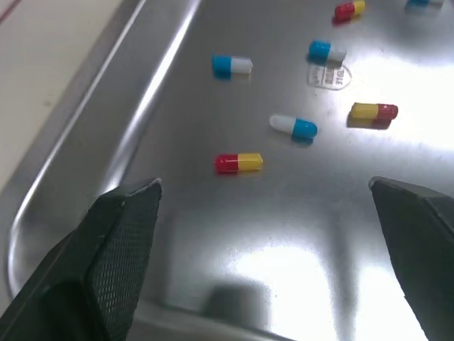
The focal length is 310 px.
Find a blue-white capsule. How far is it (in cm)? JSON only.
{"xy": [299, 127], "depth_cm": 14.1}
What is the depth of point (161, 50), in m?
0.17
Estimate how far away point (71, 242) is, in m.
0.06
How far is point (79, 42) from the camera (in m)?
0.17
